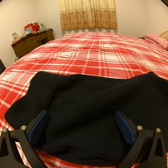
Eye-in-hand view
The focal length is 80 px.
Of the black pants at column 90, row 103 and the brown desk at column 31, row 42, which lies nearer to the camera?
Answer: The black pants.
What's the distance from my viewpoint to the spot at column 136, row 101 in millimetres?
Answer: 110 mm.
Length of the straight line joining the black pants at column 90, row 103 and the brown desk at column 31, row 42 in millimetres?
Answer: 1882 mm.
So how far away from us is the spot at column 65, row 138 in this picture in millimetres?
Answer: 80 mm.
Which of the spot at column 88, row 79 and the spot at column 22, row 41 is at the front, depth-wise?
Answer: The spot at column 88, row 79.
